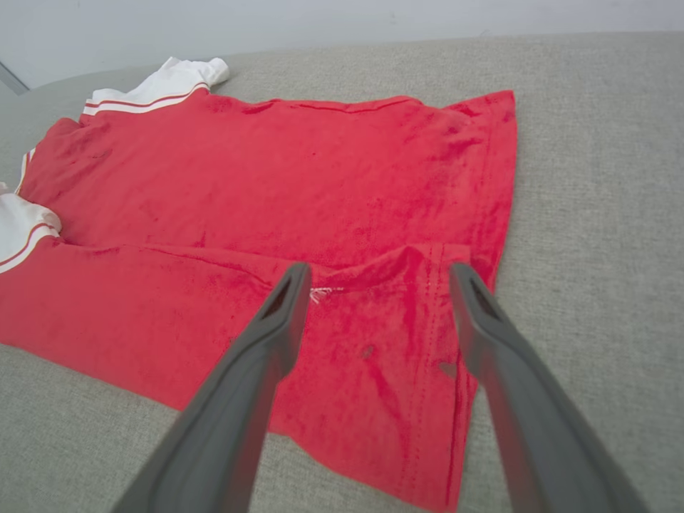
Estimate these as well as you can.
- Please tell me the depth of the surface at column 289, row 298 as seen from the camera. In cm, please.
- 9.2 centimetres
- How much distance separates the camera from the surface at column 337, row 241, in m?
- 0.205 metres
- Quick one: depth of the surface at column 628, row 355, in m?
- 0.136 metres
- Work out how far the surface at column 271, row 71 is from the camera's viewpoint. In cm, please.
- 36.2 centimetres
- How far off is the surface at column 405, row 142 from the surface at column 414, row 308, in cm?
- 12.1 centimetres
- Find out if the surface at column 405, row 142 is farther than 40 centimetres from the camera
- no
